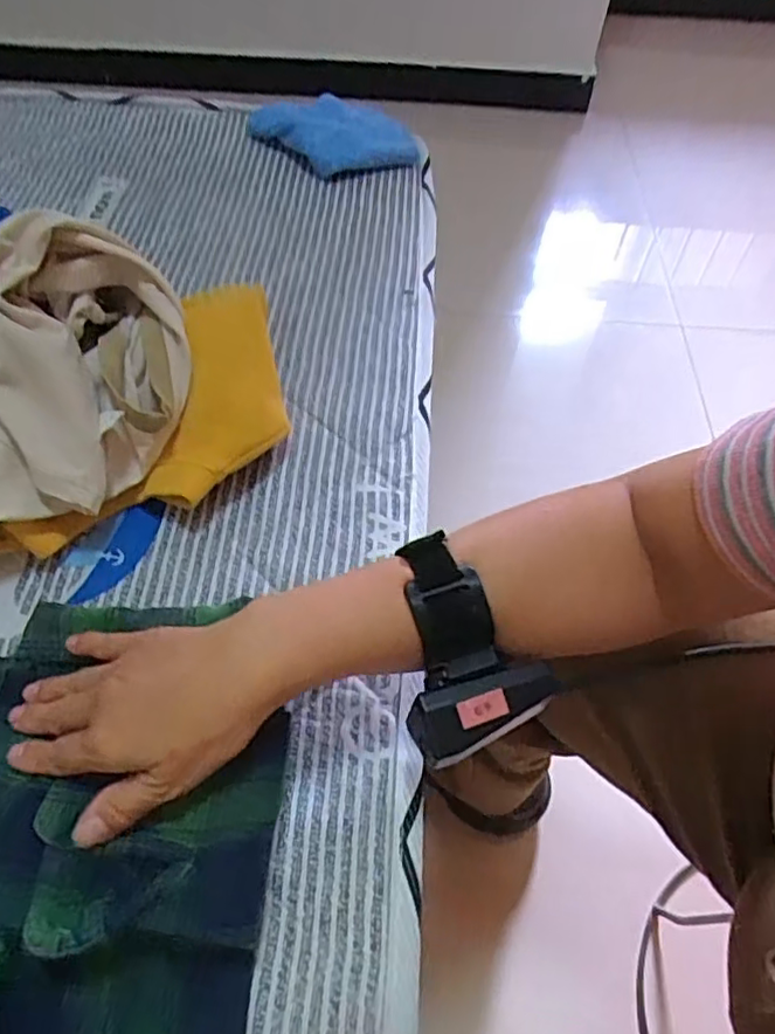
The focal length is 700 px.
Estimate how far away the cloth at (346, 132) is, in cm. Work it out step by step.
Edge pixels: (248, 118), (422, 158)
True size: about 18.3 cm
Apparent size = sqrt((422 - 248)^2 + (158 - 118)^2) = 179 px
Distance = focal length * true size / apparent size = 700 * 18.3 / 179 = 71.6 cm
